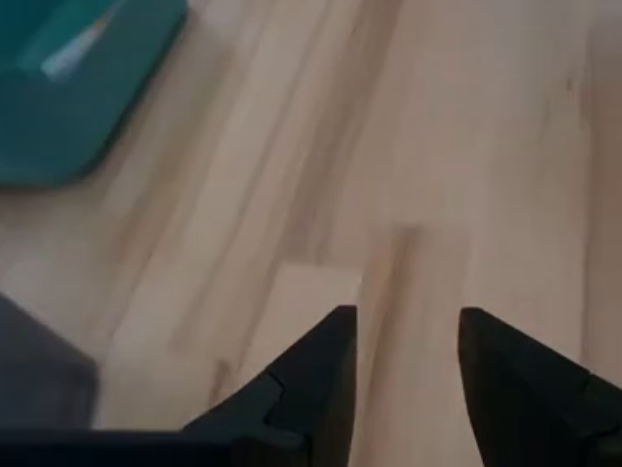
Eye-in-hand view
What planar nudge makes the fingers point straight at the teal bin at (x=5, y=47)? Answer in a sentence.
The gripper is lined up with the teal bin once it moves 10.5 inches left and 2.4 inches up.

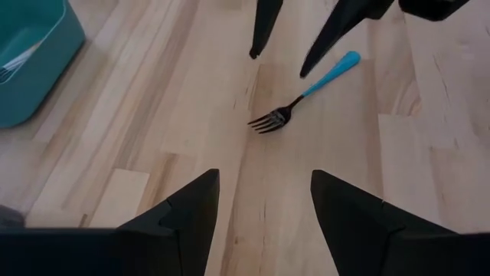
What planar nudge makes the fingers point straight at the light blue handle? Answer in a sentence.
The gripper is lined up with the light blue handle once it moves 4.7 inches right and 1.8 inches up.

